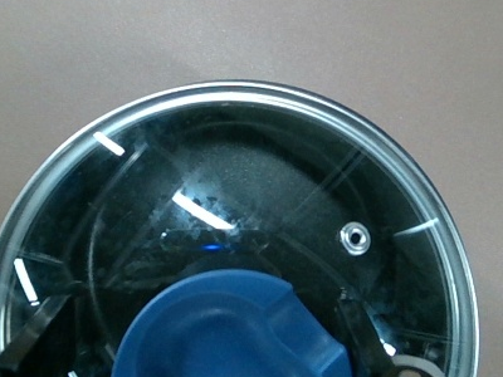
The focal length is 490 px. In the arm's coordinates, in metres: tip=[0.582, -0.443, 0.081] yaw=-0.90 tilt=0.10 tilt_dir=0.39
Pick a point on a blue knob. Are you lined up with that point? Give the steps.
Blue knob: at (228, 355)
Going straight down, the gripper lands at: (204, 311)
Offset right in the image ~ 0.008 m
Offset up in the image ~ 0.004 m
Image right, in the arm's axes = (cos(yaw), sin(yaw)) = (cos(-0.90), sin(-0.90)) = (0.622, -0.783)
Image up, in the arm's axes = (-sin(yaw), cos(yaw)) = (0.783, 0.622)
Move = offset right * image right + offset up * image up = 0.008 * (0.622, -0.783) + 0.004 * (0.783, 0.622) = (0.008, -0.004) m
Goal = tip + move = (0.582, -0.443) + (0.008, -0.004) = (0.590, -0.447) m
Distance to move = sqrt(0.008**2 + (-0.004)**2) = 0.009 m
Lined up (within 0.02 m)? 0.009 < 0.02, so yes
